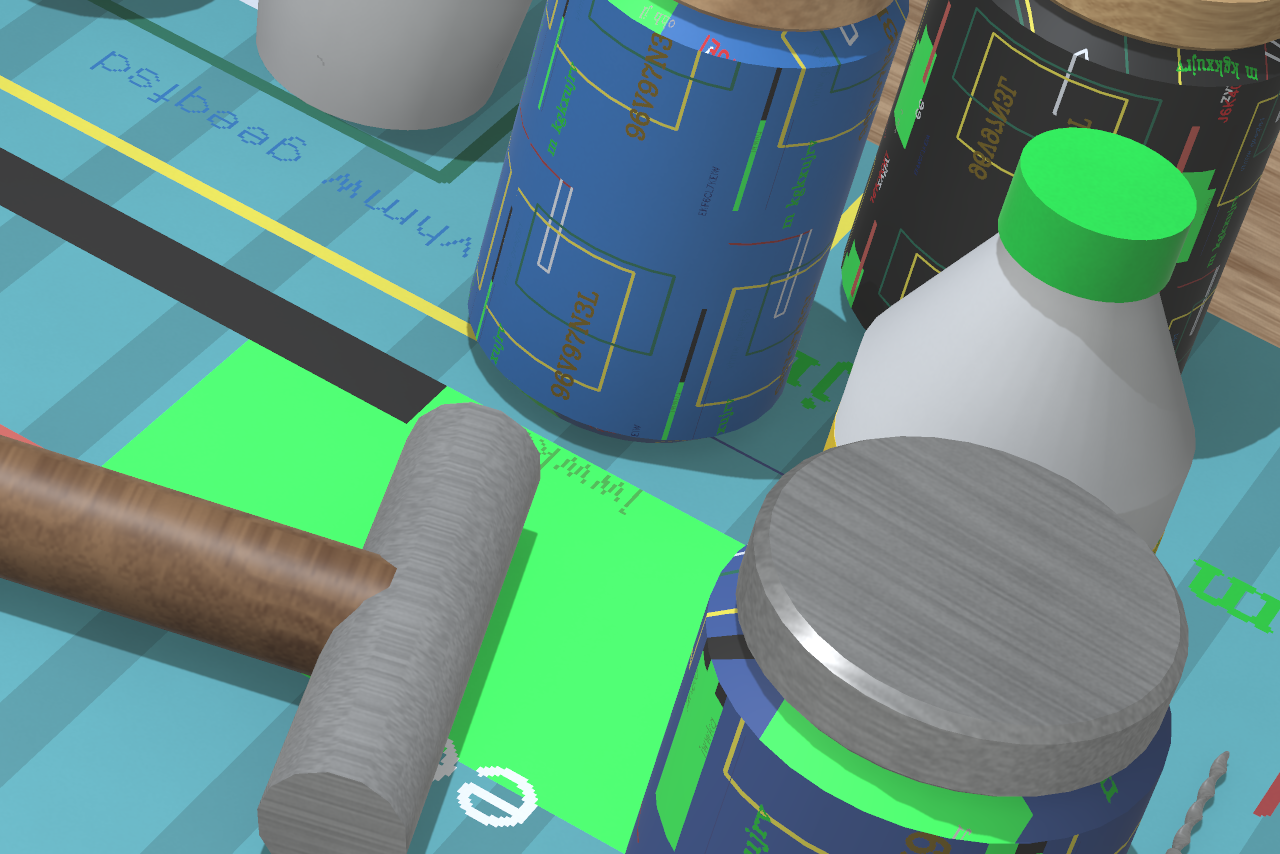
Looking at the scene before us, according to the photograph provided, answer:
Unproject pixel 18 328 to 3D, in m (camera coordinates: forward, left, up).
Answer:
(0.848, 0.123, 0.019)

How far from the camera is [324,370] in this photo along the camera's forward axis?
860mm

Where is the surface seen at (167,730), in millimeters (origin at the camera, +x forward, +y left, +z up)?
(771, 85, -54)

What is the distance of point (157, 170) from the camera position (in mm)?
899

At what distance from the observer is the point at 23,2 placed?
3.064 feet

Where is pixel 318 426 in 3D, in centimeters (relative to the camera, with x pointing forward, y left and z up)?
(84.6, 6.3, 0.0)

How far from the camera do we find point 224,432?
0.838 m

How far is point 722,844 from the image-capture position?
2.185 feet

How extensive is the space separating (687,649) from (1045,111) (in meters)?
0.130

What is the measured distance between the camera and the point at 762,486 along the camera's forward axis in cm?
86.5

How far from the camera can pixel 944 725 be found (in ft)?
2.087

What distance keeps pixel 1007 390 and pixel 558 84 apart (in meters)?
0.156

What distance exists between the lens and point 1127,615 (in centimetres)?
66.4

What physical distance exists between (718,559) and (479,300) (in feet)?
0.244

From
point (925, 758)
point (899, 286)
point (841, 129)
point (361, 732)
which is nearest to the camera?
point (925, 758)

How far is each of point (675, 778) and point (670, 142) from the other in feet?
0.573

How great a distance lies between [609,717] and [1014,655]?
165mm

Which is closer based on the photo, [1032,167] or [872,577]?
[872,577]

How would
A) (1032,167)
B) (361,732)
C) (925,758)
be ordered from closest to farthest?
(925,758)
(1032,167)
(361,732)

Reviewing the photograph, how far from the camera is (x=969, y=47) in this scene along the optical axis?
85.7cm

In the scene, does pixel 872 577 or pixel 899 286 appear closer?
pixel 872 577

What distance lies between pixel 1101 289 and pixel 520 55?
29.3 centimetres
